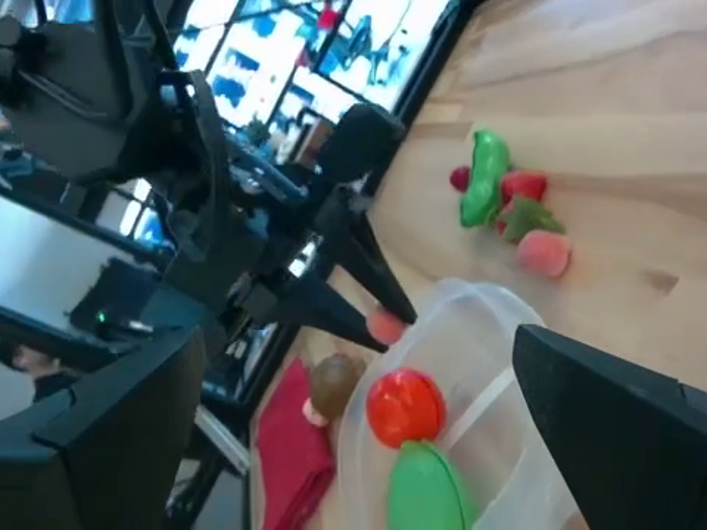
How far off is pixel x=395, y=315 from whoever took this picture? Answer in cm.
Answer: About 28 centimeters
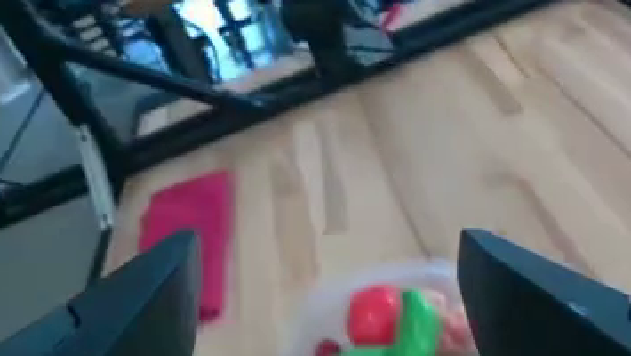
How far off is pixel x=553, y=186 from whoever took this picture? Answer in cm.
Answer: About 56 centimeters
